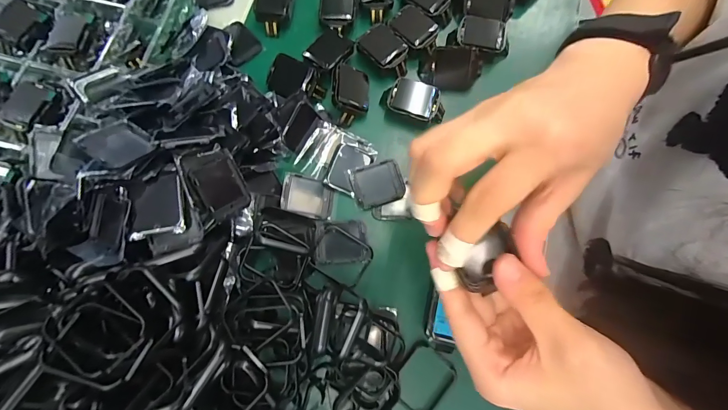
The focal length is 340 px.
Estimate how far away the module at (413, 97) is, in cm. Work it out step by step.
Endpoints: (384, 92), (444, 112)
Physical size: about 5.4 cm
Apparent size = sqrt((444 - 384)^2 + (112 - 92)^2) = 63 px
Depth = focal length * physical size / apparent size = 340 * 5.4 / 63 = 29.1 cm
